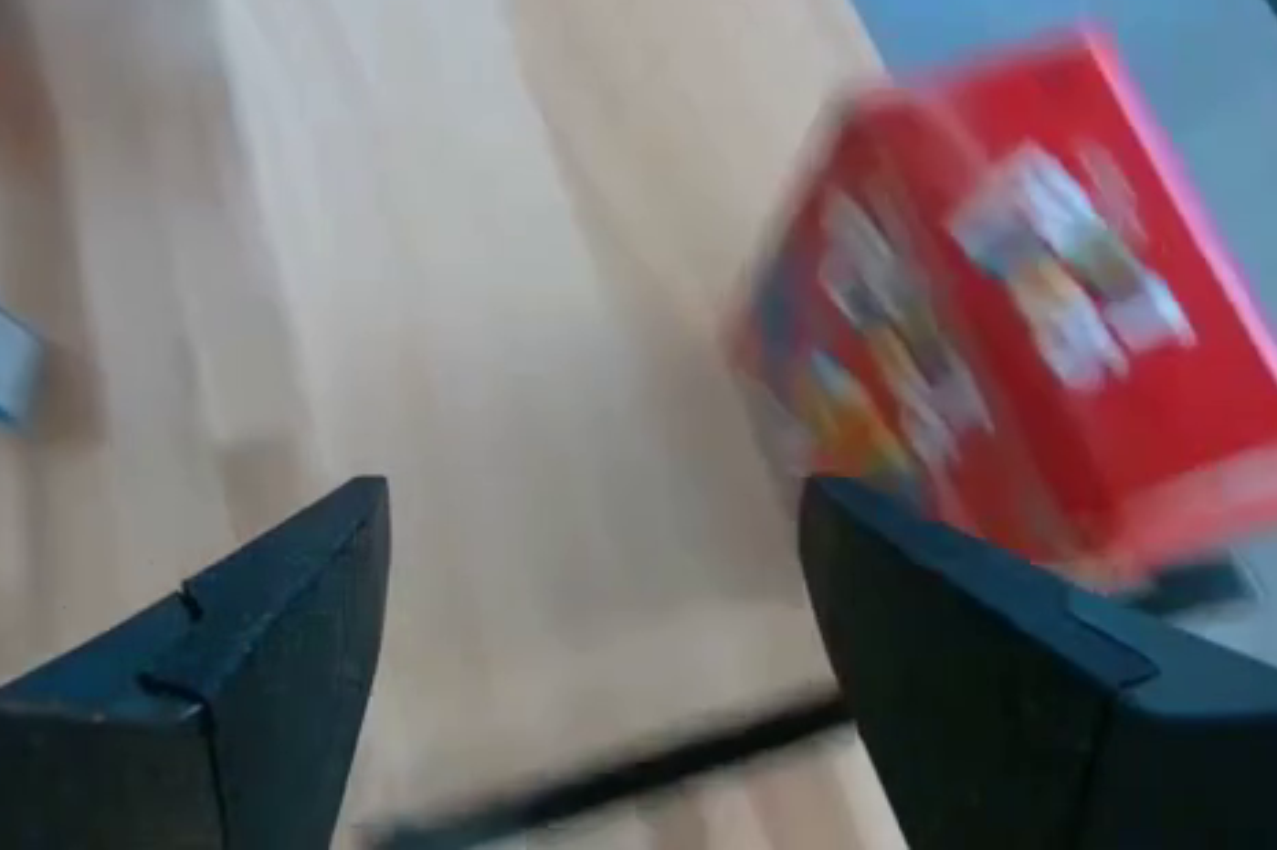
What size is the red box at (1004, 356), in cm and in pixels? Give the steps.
True size ≈ 7.7 cm
Opposite edges: (852, 103), (1134, 573)
Apparent size = √((1134 - 852)² + (573 - 103)²) = 548 px
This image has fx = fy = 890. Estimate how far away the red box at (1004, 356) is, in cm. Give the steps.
Depth = focal length × true size / apparent size = 890 × 7.7 / 548 = 12.5 cm
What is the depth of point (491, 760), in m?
0.217
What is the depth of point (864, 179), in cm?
14.2
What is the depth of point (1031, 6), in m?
1.503
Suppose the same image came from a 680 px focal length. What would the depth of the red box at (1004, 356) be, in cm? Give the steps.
Depth = focal length × true size / apparent size = 680 × 7.7 / 548 = 9.6 cm
